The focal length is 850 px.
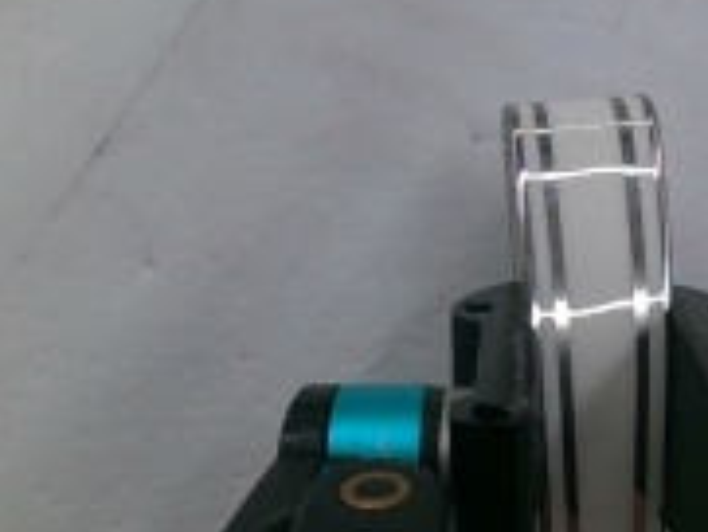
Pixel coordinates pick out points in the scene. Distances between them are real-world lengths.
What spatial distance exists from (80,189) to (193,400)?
0.032m

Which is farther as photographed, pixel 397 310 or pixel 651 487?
pixel 397 310

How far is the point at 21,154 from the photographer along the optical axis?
124 mm

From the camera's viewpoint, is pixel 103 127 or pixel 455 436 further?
pixel 103 127

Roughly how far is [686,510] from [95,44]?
0.324 feet

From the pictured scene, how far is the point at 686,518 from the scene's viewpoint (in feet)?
0.246

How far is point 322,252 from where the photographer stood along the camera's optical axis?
11.8cm

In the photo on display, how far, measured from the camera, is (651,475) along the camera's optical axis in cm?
8.0

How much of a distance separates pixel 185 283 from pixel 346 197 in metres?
0.024

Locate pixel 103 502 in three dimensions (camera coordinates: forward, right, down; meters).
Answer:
(0.114, -0.031, 0.030)

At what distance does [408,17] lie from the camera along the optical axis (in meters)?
0.125

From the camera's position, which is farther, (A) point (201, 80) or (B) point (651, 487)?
(A) point (201, 80)

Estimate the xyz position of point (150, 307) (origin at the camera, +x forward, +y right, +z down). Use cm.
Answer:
(11.8, -2.6, 0.6)

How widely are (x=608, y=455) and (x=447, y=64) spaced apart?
0.065 m

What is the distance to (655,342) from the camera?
0.254 ft

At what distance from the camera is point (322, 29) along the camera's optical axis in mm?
125

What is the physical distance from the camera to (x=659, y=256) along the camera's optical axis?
0.254ft
